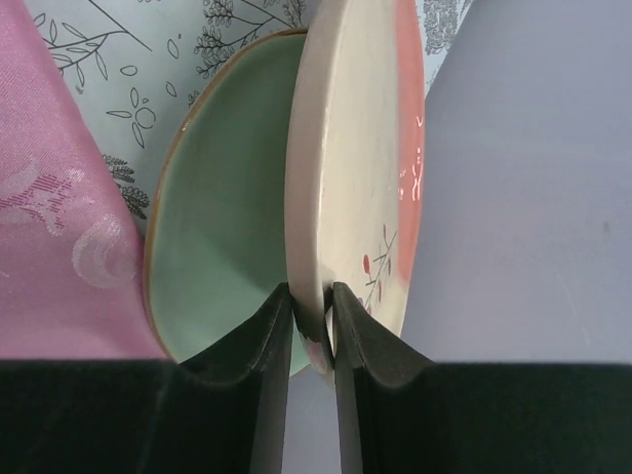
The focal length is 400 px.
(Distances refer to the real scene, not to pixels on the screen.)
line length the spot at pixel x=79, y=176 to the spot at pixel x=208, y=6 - 9 centimeters
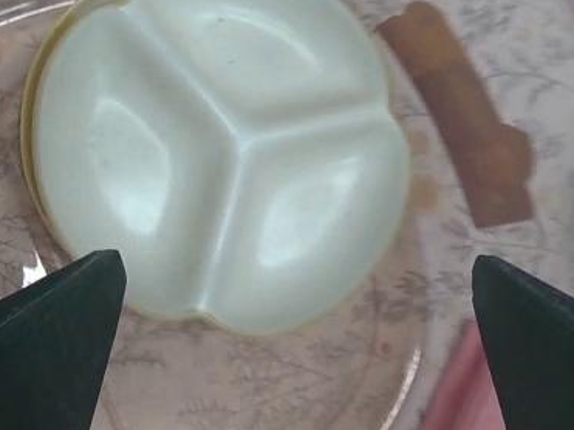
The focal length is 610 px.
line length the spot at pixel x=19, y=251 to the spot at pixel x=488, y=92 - 27 centimeters
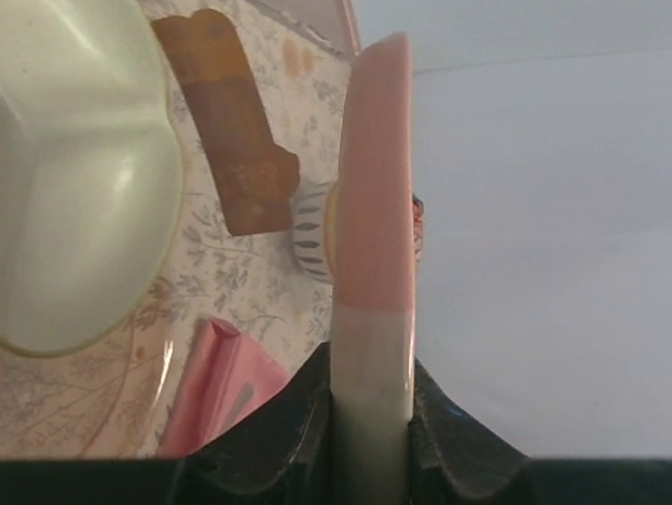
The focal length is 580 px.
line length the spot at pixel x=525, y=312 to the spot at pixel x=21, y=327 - 71 centimeters
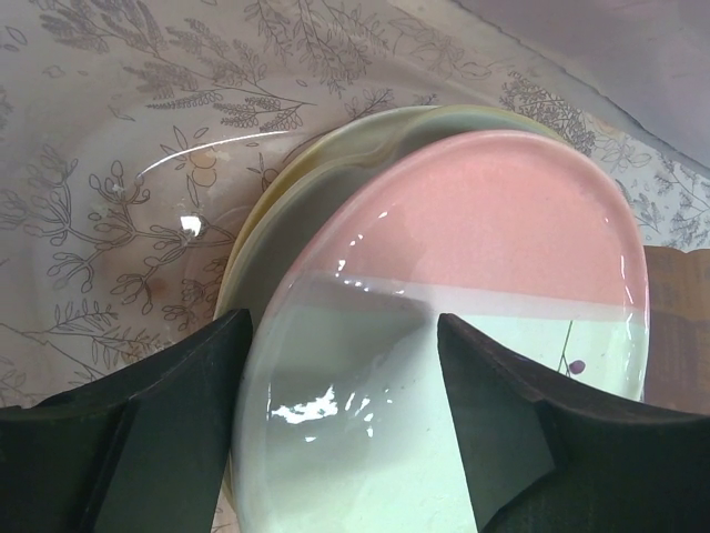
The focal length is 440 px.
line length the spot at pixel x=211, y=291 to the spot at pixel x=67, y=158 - 7 centimeters
